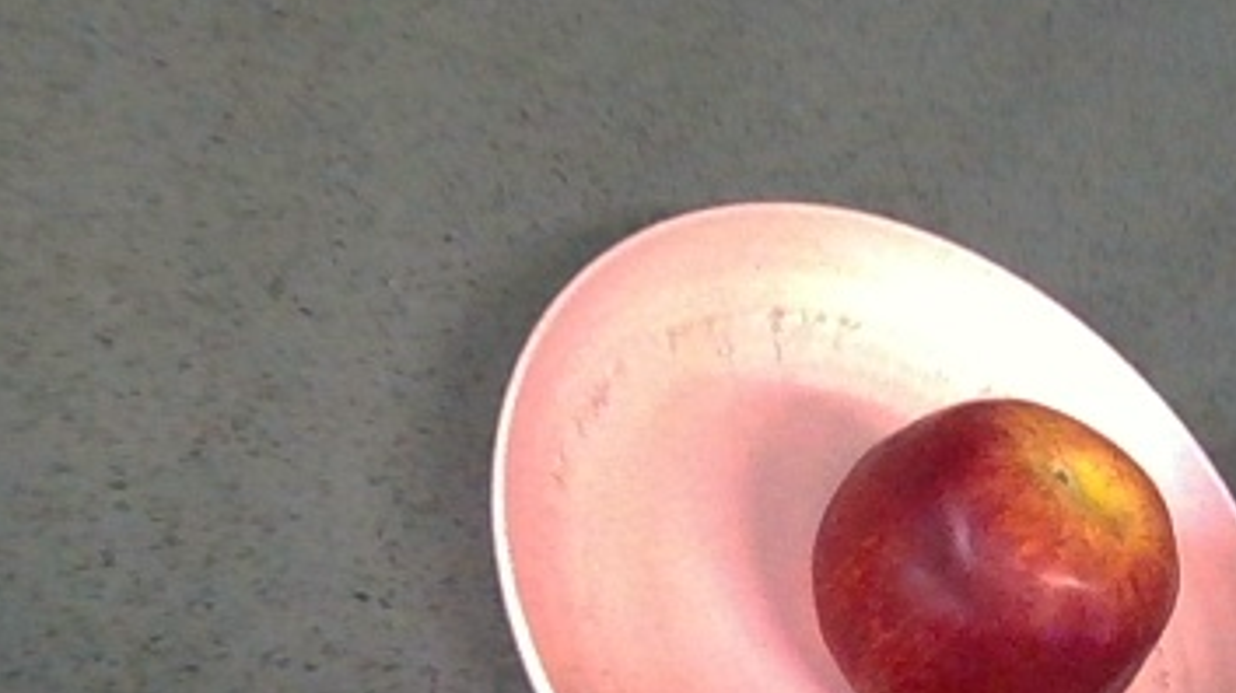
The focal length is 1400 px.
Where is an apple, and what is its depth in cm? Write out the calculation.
Pixel: (999, 558)
Edge pixels: (845, 483), (1137, 669)
Span in pixels = √((1137 − 845)² + (669 − 483)²) = 346 px
Physical span ≈ 7.6 cm
Distance from the camera = focal length × physical span / span in pixels = 1400 × 7.6 / 346 = 30.8 cm
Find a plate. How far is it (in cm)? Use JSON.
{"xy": [709, 376], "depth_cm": 38.4}
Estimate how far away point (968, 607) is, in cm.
30.2
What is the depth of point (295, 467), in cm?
32.8
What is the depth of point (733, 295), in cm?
39.4
